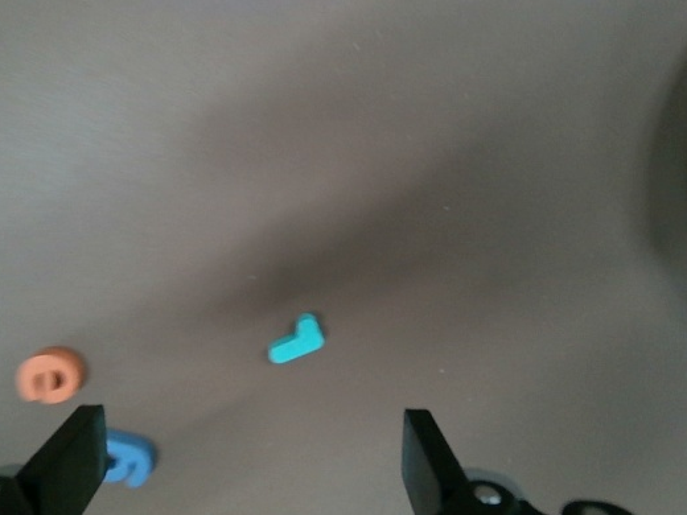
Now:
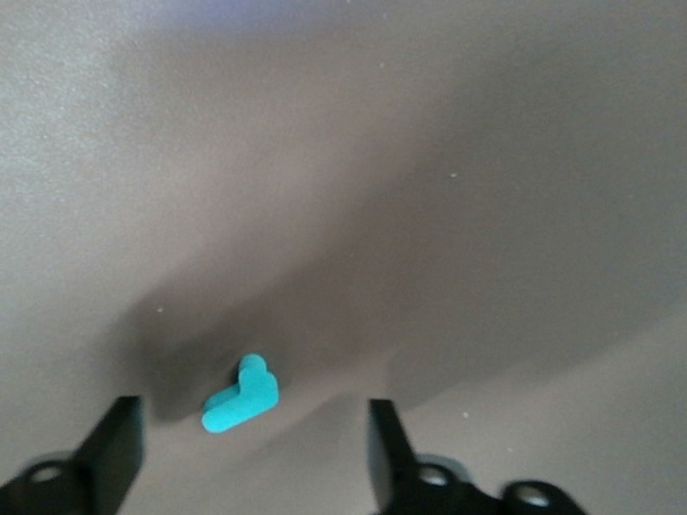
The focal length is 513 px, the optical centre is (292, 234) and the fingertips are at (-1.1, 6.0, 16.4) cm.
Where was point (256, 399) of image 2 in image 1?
[309, 341]
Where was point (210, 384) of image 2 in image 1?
[276, 329]
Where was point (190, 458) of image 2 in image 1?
[260, 381]
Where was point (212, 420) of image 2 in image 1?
[276, 355]
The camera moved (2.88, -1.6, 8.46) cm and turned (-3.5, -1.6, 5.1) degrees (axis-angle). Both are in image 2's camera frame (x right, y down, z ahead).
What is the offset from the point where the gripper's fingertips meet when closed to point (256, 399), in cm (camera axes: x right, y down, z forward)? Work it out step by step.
In image 1: (309, 341)
Lens distortion: small
With the camera's turn undone = (309, 341) rotated by (3.5, 1.6, -5.1) degrees = (331, 306)
Parallax in y = 306 - 399 = -93 px
Pixels from centre = 306 - 234 = 72 px
Depth = (focal length * move down - pixels from centre * move ahead) / parallax = (513 * (-1.6) - 72 * 8.46) / (-93) = (-820.8 - 609.12) / (-93) = -1429.92 / (-93) = 15.4 cm
Right of the camera = (x - centre x) * depth / focal length = (256 - 292) * 15.4 / 513 = -1.1 cm
Down from the camera = (y - centre y) * depth / focal length = (399 - 234) * 15.4 / 513 = 5.0 cm
From the fingertips = (right, down, depth) - fingertips = (-1.1, 5.0, 15.4) - (-1.1, 6.0, 16.4) = (0.0, -1.0, -1.0) cm
Between the fingers? maybe
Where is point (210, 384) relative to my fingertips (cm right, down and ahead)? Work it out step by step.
In image 1: (276, 329)
Lens distortion: small
With the camera's turn undone = (276, 329) rotated by (3.5, 1.6, -5.1) degrees = (297, 297)
Parallax in x = 297 - 210 = 87 px
Pixels from centre = 297 - 292 = 5 px
Depth = (focal length * move right - pixels from centre * move ahead) / parallax = (513 * 2.88 - 5 * 8.46) / 87 = (1477.44 - 42.3) / 87 = 1435.14 / 87 = 16.5 cm
Right of the camera = (x - centre x) * depth / focal length = (210 - 292) * 16.5 / 513 = -2.6 cm
Down from the camera = (y - centre y) * depth / focal length = (384 - 234) * 16.5 / 513 = 4.8 cm
From the fingertips = (right, down, depth) - fingertips = (-2.6, 4.8, 16.5) - (-1.1, 6.0, 16.4) = (-1.5, -1.2, 0.1) cm
Between the fingers? maybe
